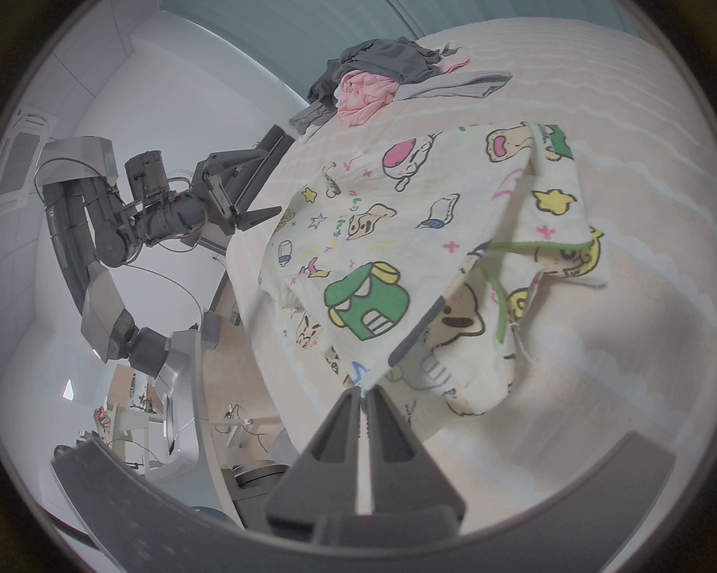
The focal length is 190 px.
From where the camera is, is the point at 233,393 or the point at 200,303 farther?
the point at 200,303

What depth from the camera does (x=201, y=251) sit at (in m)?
1.980

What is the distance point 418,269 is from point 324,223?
0.136m

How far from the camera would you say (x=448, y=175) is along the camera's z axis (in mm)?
108

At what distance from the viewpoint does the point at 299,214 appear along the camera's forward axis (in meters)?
0.234

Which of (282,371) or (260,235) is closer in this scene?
(282,371)

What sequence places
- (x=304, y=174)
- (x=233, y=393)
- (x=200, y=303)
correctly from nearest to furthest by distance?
1. (x=304, y=174)
2. (x=233, y=393)
3. (x=200, y=303)

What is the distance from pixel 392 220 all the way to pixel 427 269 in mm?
58

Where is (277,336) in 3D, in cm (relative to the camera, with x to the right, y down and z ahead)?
(-11.0, 6.8, 24.8)

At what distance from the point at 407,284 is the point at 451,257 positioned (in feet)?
0.083

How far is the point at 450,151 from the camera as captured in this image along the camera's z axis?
0.336 feet

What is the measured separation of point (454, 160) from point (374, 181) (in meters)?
0.067

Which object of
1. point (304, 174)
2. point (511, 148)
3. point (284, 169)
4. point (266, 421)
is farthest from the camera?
point (266, 421)

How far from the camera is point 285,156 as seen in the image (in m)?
0.768

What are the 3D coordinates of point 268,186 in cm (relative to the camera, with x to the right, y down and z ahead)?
(-37.6, -41.8, 71.2)

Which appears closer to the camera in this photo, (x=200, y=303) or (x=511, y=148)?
(x=511, y=148)

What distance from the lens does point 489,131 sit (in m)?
0.084

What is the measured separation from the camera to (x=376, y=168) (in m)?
0.137

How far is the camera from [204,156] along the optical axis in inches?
60.48

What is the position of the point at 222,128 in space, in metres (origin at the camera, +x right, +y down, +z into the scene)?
(-1.469, -1.707, 1.461)

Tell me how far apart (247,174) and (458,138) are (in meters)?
2.341

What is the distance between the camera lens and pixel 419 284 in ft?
0.303

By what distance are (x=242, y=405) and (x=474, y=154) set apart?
5.486 feet
